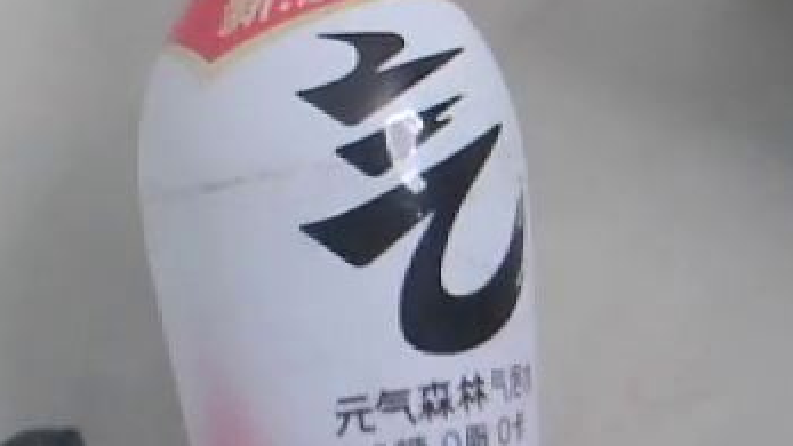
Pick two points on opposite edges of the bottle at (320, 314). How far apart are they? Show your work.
Real size ≈ 6.0 cm
Edges: (167, 335), (530, 287)
Apparent size = √((530 − 167)² + (335 − 287)²) = 366 px
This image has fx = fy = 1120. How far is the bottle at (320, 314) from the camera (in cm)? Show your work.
Distance from the camera = focal length × real size / apparent size = 1120 × 6.0 / 366 = 18.4 cm
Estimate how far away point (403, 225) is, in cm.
17.0
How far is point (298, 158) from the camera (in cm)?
16.9
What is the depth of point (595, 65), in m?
0.233
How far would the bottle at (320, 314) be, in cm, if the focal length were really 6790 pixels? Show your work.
Distance from the camera = focal length × real size / apparent size = 6790 × 6.0 / 366 = 111.3 cm
